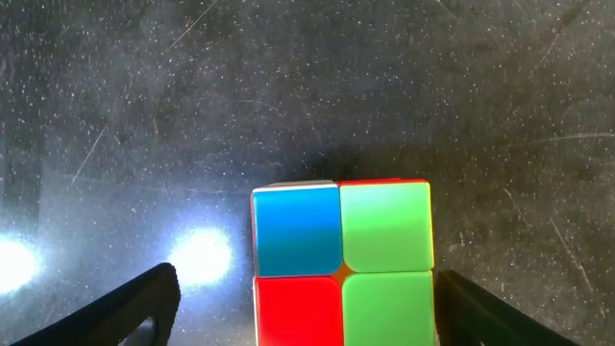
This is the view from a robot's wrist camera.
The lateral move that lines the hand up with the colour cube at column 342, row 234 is 1.0 cm right.
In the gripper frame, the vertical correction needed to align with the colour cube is 1.9 cm up.
